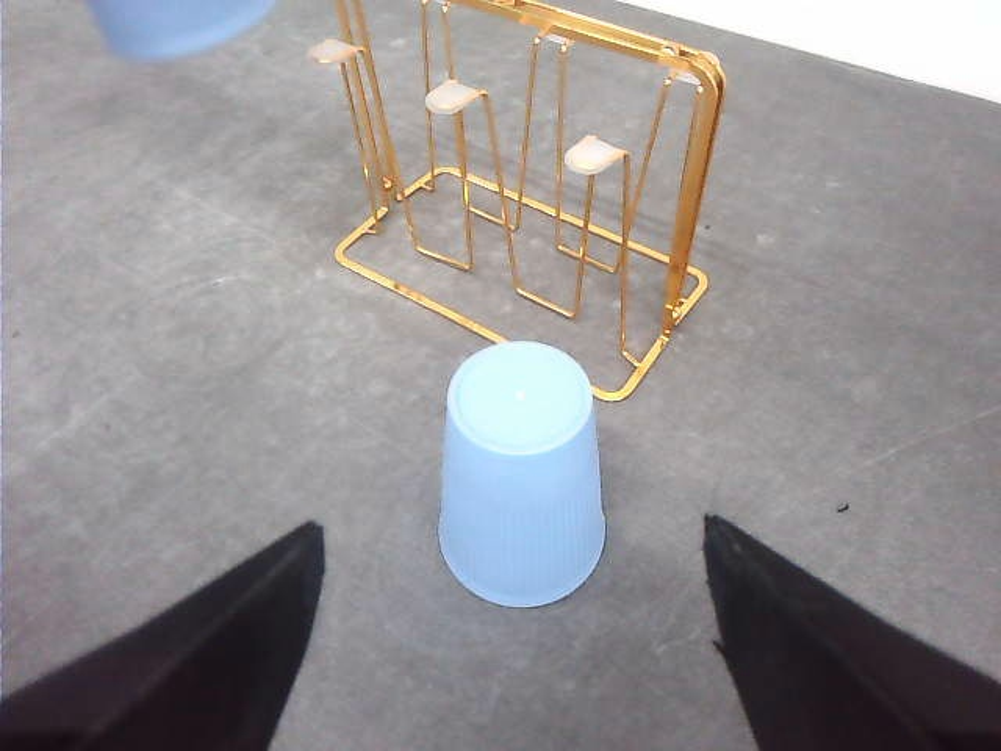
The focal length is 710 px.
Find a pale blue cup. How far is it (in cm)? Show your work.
Location: (523, 520)
Endpoints: (443, 474), (598, 474)
Span in the image = 598 - 443 = 155 px
Actual span ≈ 6.4 cm
Distance = focal length · actual span / span in the image = 710 · 6.4 / 155 = 29.3 cm
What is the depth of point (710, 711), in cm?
29.8
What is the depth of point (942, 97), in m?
0.600
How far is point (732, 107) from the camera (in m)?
0.596
